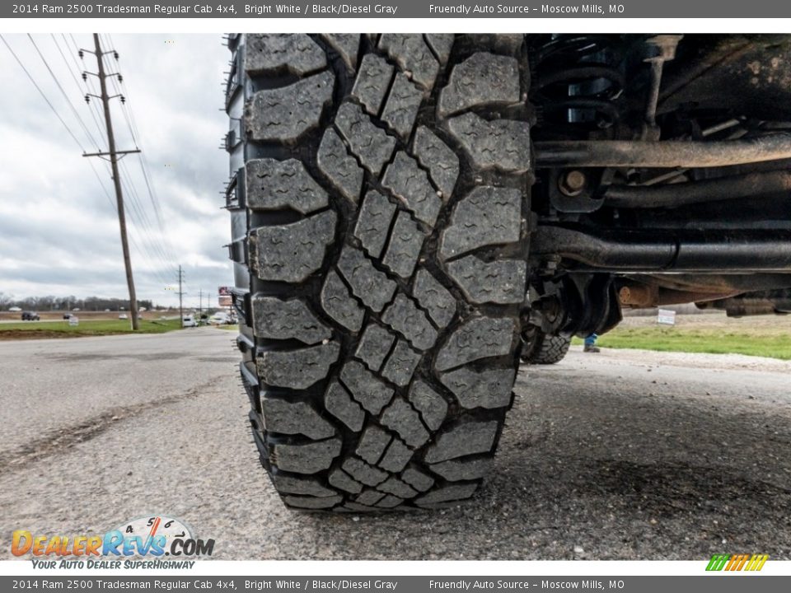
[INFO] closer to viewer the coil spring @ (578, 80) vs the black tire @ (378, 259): black tire
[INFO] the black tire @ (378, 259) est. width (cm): 31.8
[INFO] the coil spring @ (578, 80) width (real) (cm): 12.8
